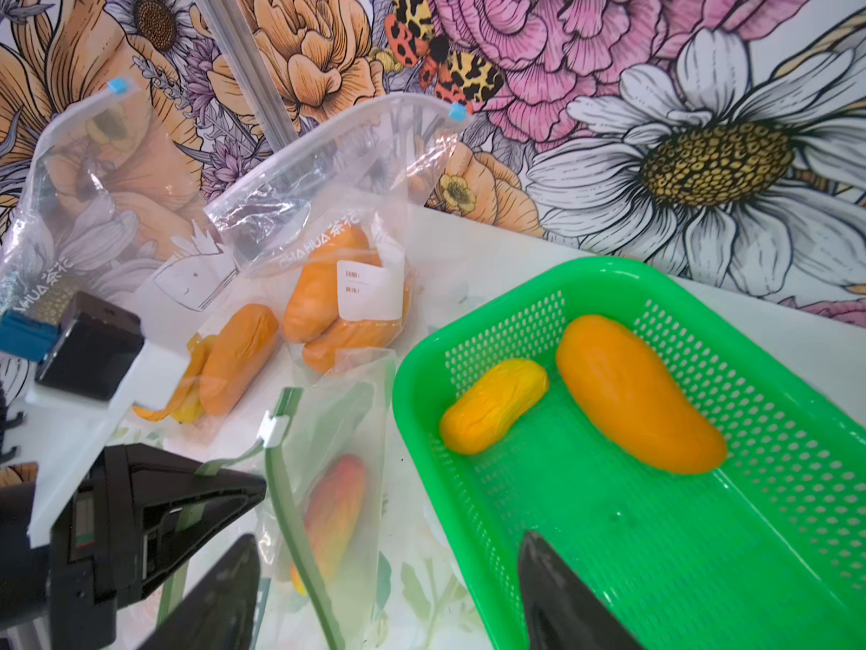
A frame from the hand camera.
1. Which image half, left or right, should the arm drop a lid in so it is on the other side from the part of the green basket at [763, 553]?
left
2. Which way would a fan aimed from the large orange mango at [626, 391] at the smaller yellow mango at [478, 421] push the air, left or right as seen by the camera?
left
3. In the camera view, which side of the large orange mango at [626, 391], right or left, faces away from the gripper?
right
